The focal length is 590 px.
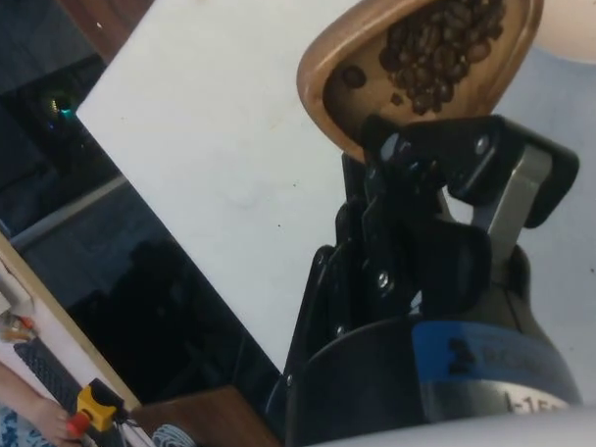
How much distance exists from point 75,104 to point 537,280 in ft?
4.256

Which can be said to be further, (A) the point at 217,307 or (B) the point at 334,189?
(A) the point at 217,307

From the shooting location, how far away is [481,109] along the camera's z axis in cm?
25.2

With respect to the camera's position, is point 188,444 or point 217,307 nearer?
point 188,444

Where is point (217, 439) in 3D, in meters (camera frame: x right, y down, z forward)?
(-0.141, 0.377, 1.036)

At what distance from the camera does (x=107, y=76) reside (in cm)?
63.9

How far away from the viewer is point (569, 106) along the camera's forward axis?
39.4 cm

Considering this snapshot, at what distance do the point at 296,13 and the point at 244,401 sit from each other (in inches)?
25.33

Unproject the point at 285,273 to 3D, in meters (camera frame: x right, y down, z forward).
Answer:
(-0.013, 0.055, 0.645)

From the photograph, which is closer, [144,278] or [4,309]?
[4,309]

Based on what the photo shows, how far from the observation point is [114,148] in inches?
27.41

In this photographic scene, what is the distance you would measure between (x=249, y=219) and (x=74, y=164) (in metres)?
0.954

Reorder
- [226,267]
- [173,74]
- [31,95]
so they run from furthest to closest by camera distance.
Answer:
[31,95] > [226,267] > [173,74]

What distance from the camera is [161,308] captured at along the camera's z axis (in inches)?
82.06

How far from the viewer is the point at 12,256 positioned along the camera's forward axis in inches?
46.86

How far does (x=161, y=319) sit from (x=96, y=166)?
707mm

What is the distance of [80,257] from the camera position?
8.254ft

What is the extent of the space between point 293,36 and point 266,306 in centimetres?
32.7

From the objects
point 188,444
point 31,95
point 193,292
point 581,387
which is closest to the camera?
point 581,387

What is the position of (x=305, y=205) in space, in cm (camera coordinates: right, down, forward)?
(0.7, -1.8, 57.6)

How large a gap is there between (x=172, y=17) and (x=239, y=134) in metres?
0.119

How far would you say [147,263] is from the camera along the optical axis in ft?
7.197

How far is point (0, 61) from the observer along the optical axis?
81.44 inches
